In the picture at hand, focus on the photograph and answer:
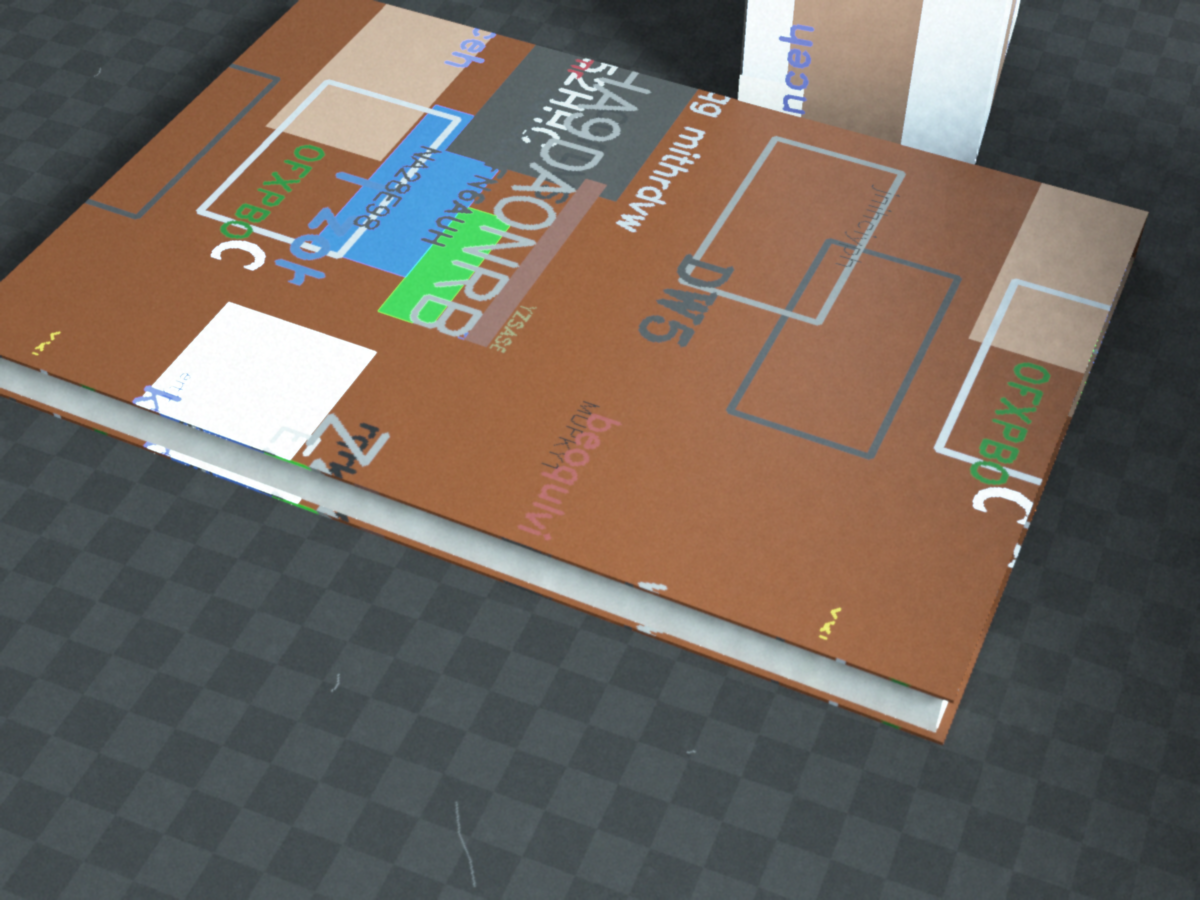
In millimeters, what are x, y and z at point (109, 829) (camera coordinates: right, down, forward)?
(-87, 67, 315)

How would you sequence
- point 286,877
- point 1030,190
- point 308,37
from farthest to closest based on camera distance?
point 308,37 → point 1030,190 → point 286,877

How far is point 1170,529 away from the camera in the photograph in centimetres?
36.5

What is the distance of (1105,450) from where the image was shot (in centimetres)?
38.0

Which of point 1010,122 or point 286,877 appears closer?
point 286,877

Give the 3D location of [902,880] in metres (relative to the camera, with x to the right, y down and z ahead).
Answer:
(0.052, 0.075, 0.309)

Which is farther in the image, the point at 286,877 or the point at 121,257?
the point at 121,257

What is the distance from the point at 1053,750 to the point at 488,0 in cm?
27.4

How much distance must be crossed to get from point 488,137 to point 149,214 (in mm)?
83

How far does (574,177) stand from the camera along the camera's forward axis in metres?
0.421

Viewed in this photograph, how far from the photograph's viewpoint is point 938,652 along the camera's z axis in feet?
1.067

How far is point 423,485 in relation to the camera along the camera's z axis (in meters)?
0.353

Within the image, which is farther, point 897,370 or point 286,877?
point 897,370

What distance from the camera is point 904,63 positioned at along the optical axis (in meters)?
0.433

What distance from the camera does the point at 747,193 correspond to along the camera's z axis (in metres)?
0.417

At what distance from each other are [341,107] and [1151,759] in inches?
9.64

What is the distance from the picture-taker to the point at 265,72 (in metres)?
0.450

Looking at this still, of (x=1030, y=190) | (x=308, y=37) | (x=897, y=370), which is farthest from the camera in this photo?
(x=308, y=37)

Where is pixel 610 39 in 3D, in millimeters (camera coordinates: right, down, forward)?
(3, -112, 486)

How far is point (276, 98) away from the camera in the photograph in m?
0.442

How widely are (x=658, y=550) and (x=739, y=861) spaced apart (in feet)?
0.204

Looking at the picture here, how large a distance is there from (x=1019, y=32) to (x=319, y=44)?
0.625ft
